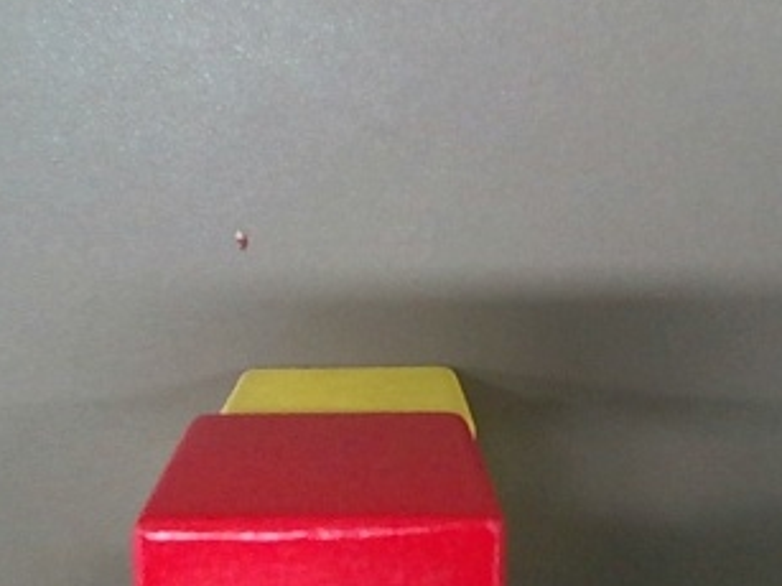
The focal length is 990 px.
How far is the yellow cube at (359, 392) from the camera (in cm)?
21.7
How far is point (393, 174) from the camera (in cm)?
22.2
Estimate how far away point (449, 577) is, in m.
0.130
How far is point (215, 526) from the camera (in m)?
0.130
